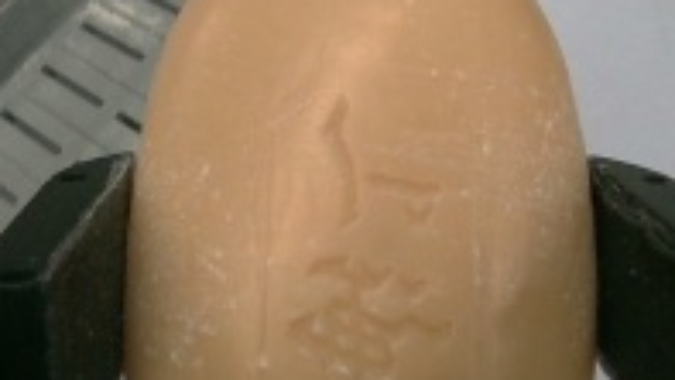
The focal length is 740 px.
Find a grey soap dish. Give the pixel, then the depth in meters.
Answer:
[8,73], 0.198 meters

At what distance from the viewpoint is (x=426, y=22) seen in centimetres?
9.4

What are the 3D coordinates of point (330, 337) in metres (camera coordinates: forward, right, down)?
(0.080, -0.001, 0.016)

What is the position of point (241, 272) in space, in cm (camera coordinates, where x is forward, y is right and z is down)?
(8.2, -1.1, 0.9)

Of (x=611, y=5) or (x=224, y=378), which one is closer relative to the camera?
(x=224, y=378)

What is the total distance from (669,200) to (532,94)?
0.02 m

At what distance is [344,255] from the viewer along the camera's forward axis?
3.21 inches

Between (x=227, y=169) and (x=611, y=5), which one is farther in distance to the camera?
(x=611, y=5)

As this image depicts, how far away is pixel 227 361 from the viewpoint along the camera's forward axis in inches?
3.17

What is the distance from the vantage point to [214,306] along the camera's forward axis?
0.08 metres

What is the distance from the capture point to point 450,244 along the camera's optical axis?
0.275 ft

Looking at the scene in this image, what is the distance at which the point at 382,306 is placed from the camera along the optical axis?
8.1 centimetres

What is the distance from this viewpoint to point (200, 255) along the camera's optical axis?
3.36 inches

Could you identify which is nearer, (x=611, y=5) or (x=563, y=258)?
(x=563, y=258)

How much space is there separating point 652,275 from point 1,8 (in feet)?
0.55

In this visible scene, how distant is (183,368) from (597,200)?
5.8 cm

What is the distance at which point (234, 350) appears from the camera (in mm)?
80
